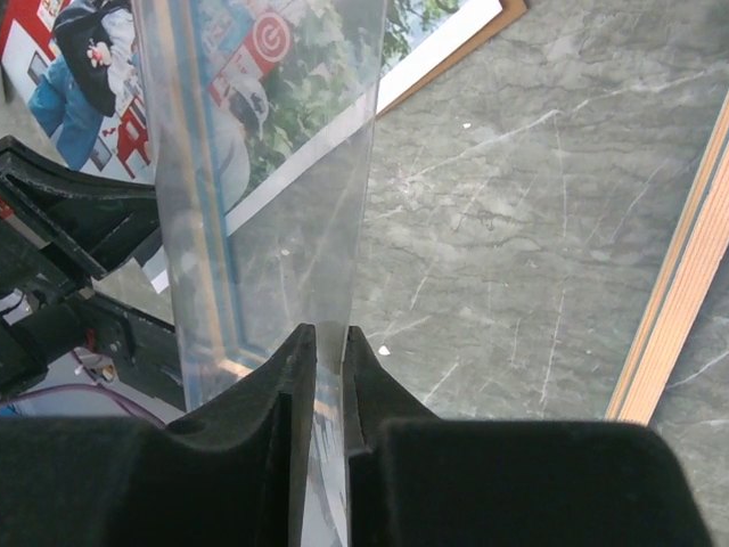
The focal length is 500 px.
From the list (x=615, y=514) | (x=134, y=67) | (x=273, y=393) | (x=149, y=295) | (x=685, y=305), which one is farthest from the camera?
(x=149, y=295)

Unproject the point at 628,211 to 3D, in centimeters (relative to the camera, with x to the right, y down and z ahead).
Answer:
(13.4, -3.2, 25.5)

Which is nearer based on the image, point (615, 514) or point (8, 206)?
point (615, 514)

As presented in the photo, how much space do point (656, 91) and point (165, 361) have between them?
513 millimetres

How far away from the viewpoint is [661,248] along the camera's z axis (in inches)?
10.08

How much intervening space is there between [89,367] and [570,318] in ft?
2.00

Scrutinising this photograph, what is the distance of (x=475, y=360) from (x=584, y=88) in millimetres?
185

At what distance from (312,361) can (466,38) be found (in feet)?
0.66

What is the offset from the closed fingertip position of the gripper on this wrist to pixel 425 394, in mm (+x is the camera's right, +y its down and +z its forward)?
(57, 75, 232)

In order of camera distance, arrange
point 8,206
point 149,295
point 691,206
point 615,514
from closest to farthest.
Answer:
point 615,514 < point 691,206 < point 8,206 < point 149,295

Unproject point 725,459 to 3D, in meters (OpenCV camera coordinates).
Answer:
(0.208, 0.108, 0.291)

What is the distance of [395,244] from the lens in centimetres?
33.2

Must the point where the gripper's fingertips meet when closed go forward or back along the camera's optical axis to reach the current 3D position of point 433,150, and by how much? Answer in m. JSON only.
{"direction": "forward", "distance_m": 0.141}

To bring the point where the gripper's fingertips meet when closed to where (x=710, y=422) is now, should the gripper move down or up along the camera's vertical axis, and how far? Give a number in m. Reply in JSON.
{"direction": "down", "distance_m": 0.066}

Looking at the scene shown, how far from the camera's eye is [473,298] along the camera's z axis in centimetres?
32.2

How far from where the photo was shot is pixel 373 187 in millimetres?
320

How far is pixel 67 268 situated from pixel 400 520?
35.6 cm

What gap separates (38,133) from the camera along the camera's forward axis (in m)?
0.47

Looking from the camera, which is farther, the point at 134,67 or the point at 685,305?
the point at 134,67

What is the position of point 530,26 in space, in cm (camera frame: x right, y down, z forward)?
(7.9, -11.8, 23.8)

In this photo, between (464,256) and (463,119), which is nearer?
(463,119)

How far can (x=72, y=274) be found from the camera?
12.82 inches

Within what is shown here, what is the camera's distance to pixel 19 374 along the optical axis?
19.80 inches

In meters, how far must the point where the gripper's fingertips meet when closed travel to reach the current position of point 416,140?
0.18

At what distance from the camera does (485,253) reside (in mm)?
303

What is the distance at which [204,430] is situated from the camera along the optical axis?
7.0 cm

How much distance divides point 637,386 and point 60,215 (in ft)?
1.22
